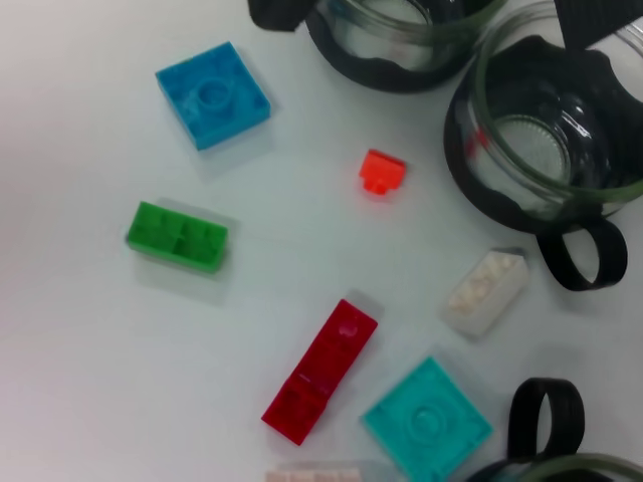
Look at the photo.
Could you tell me whether the red block at (322,371) would fit into a gap 0.031 m wide?
A) No B) Yes
B
How much does the red block at (322,371) measure along its longest side?
A) 0.048 m B) 0.103 m C) 0.070 m
A
The teal block at (427,418) and the cup: which one is nearer to the camera?
A) the teal block B) the cup
A
From this vantage point, how far off is the red block at (322,371)?
A) 0.203 m B) 0.610 m C) 0.117 m D) 0.352 m
A
